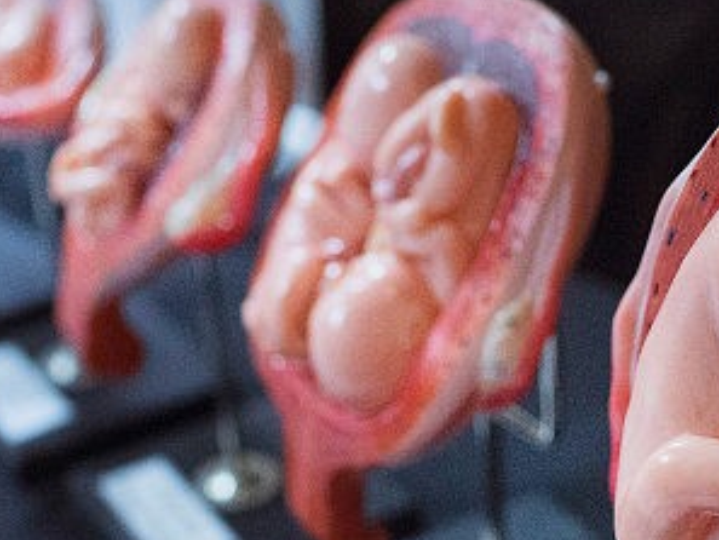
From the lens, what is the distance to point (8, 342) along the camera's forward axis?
4.15 ft

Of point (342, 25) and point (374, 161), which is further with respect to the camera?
point (342, 25)

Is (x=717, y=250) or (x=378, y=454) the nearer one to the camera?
(x=717, y=250)

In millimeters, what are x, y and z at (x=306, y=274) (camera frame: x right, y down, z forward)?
(-26, 2, 775)

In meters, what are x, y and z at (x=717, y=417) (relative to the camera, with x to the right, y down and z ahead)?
(0.12, 0.05, 0.54)

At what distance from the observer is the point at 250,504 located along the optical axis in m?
1.03

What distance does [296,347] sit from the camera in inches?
30.9

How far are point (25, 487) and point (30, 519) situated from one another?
0.04 meters

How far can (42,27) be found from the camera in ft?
3.44

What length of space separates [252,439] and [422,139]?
44 cm

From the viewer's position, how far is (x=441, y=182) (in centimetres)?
72

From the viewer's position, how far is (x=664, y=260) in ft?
1.90

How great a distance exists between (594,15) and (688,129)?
0.48 feet

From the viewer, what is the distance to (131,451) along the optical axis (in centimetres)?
111

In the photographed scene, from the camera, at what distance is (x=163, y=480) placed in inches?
42.0

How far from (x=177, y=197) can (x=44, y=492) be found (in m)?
0.34

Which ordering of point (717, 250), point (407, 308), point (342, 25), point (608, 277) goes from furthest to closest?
point (342, 25) → point (608, 277) → point (407, 308) → point (717, 250)

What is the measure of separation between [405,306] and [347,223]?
62 mm

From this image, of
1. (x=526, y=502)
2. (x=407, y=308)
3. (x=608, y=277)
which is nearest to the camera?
(x=407, y=308)

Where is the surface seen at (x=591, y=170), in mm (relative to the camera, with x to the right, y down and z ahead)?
(106, -45, 711)

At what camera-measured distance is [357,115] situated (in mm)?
786

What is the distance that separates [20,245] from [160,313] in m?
0.19

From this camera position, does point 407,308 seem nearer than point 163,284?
Yes
